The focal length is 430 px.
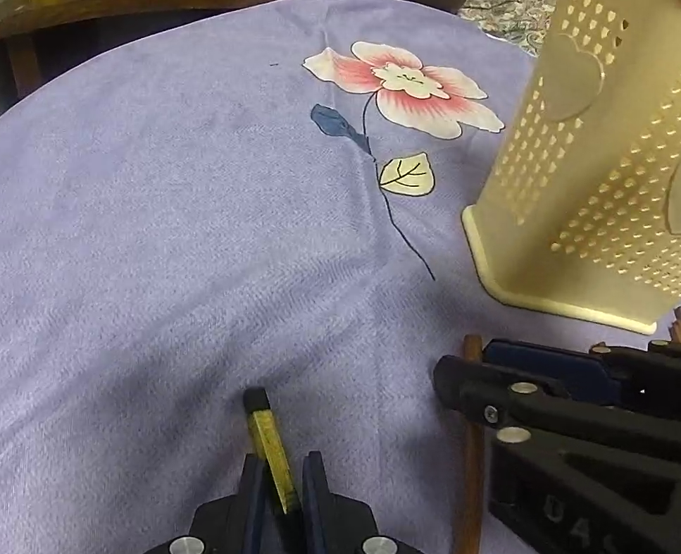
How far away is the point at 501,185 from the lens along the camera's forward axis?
188 millimetres

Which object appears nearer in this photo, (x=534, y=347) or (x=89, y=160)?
(x=534, y=347)

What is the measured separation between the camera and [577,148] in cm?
13.2

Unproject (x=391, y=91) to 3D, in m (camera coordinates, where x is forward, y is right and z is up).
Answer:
(0.300, 0.041, 0.139)

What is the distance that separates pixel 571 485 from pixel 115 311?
0.147m

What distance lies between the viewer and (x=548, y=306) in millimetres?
189

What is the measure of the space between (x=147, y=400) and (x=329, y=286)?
0.259 feet

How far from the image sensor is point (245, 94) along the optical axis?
0.821ft

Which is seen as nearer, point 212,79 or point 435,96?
point 212,79

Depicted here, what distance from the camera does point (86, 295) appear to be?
0.458 ft

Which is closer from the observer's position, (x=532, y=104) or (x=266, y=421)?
(x=266, y=421)

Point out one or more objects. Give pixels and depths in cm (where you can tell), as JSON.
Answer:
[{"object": "gold band", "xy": [270, 439]}, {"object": "cream perforated utensil holder", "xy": [627, 180], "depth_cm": 13.0}]

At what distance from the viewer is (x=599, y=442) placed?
82mm

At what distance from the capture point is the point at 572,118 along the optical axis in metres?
0.133

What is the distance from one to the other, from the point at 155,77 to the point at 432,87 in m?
0.210

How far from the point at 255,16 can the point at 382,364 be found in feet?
1.150

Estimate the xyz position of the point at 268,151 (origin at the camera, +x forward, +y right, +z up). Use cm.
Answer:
(21.3, -3.5, 6.5)

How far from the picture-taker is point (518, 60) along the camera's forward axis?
44.0cm
